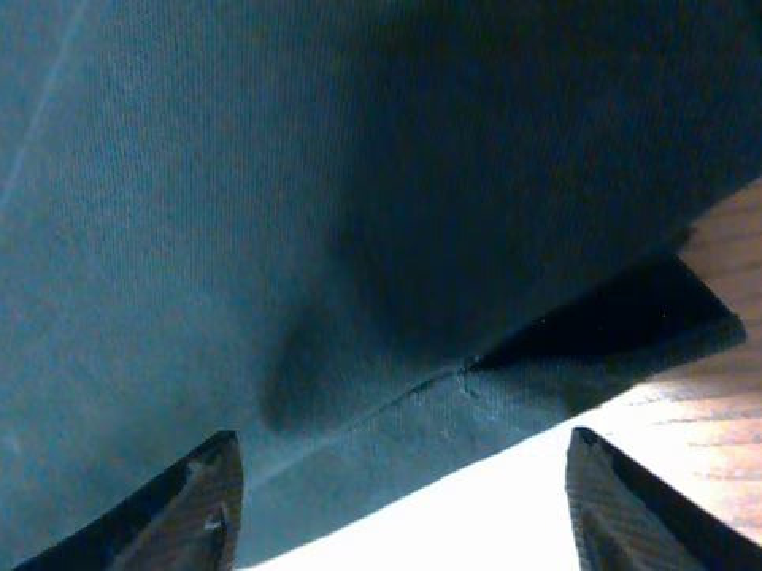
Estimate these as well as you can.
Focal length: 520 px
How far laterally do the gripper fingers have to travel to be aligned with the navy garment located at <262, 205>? 3.2 centimeters to the left
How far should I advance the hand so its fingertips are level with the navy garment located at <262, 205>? 4.3 centimeters
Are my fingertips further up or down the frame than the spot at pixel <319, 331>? Down
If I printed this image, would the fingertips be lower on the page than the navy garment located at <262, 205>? Yes
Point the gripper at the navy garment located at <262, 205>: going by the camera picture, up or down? Up
